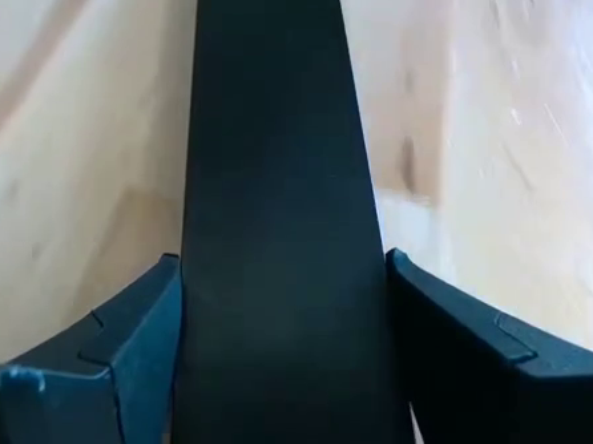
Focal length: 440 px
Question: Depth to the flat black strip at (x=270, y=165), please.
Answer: 10.5 centimeters

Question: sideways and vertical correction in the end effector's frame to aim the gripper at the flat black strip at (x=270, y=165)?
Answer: 0.4 centimeters to the left; 2.8 centimeters up

